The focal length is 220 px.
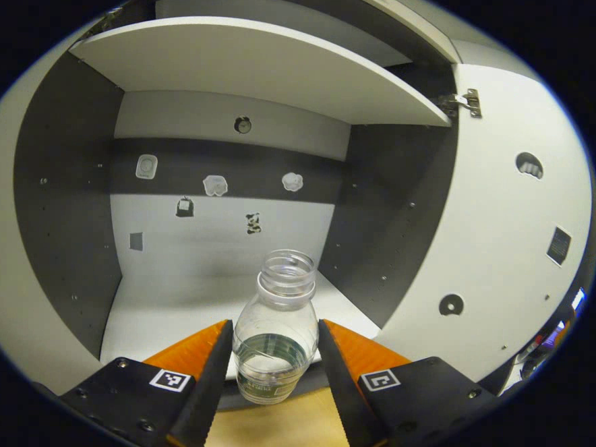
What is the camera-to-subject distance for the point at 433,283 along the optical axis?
272mm

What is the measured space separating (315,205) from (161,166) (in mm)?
342

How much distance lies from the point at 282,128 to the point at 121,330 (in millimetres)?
504

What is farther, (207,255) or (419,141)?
(207,255)

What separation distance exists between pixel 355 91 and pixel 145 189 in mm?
391

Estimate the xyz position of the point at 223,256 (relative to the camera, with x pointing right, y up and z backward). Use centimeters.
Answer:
(-15.8, -8.0, -43.5)

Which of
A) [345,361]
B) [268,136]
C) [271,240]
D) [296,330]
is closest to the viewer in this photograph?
[345,361]

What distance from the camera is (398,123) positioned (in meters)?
0.342

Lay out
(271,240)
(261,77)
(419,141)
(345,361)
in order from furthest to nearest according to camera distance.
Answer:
1. (271,240)
2. (419,141)
3. (261,77)
4. (345,361)

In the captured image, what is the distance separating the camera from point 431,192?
11.58 inches

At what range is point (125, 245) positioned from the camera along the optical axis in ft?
1.054

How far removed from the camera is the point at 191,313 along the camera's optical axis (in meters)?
0.299

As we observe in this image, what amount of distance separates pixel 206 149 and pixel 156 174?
106 millimetres

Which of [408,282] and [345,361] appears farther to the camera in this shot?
[408,282]

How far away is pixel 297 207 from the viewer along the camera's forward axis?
48.1cm

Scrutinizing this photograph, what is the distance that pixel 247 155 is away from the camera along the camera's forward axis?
0.387m

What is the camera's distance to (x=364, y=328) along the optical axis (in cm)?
34.6

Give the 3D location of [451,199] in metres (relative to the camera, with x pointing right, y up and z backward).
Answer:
(0.230, 0.042, -0.260)

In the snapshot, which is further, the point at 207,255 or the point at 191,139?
the point at 207,255

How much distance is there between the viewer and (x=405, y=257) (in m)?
0.332

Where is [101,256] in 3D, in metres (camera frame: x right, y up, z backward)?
(-0.319, -0.059, -0.239)

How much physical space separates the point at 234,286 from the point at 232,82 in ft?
1.438

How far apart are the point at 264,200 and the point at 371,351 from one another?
382 millimetres
